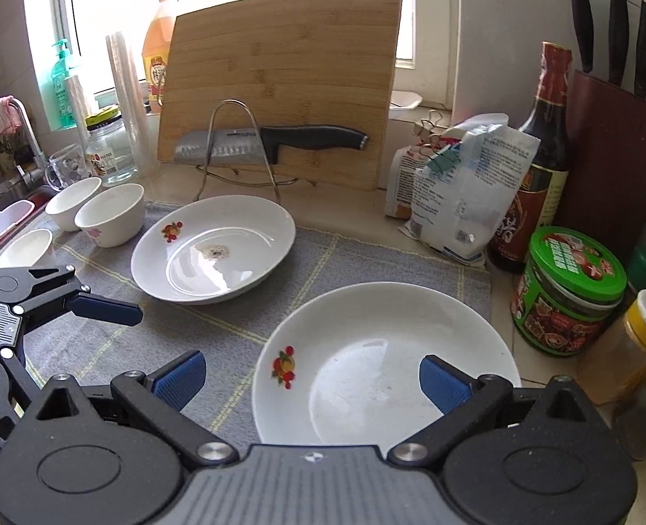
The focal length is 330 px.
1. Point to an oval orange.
This photo doesn't show any oval orange.
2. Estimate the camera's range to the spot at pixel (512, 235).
302 mm
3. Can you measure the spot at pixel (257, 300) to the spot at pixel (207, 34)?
393 mm
